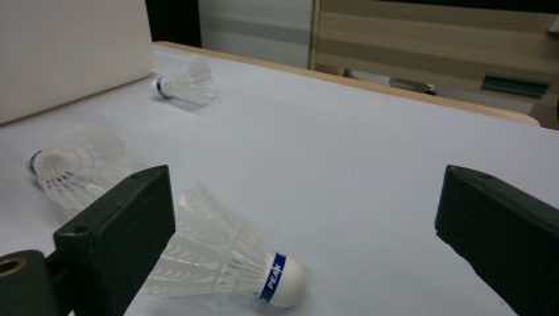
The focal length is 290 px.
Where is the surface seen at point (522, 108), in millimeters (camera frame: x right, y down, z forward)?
(1025, -206, 1195)

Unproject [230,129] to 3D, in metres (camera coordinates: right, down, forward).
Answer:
(-0.055, -0.031, 0.321)

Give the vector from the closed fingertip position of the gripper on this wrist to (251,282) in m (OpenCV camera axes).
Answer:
(-0.024, 0.060, 0.040)

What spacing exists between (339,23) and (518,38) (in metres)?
0.723

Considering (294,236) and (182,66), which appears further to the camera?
(182,66)

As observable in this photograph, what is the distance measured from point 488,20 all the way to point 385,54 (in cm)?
40.2

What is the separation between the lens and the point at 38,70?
32.0 centimetres

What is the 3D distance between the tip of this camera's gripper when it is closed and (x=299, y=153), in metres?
0.174

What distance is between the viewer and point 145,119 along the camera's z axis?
1.109 ft

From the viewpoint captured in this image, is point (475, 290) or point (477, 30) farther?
point (477, 30)

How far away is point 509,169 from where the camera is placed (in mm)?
269

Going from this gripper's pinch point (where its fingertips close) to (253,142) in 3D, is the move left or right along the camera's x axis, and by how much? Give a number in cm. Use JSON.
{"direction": "left", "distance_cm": 3.5}

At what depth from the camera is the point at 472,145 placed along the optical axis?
0.997ft

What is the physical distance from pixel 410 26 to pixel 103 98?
128.9cm

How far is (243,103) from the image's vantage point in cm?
38.2

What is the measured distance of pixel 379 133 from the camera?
1.050 ft

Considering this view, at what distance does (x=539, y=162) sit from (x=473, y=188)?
0.927 feet

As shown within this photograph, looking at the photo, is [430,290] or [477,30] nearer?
[430,290]

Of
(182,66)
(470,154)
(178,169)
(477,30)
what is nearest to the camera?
(178,169)

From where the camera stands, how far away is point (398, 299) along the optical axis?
162 mm

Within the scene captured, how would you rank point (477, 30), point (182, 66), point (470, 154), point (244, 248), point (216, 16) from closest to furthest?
1. point (244, 248)
2. point (470, 154)
3. point (182, 66)
4. point (477, 30)
5. point (216, 16)

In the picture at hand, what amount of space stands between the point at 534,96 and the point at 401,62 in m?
0.536

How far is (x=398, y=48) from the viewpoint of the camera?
4.331ft

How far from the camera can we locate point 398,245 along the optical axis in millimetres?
193

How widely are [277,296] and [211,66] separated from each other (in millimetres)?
445

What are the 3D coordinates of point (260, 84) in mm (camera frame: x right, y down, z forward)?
(-28, -111, 438)

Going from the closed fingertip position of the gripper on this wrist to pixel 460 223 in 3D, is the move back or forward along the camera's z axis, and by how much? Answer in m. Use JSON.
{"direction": "back", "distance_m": 0.028}
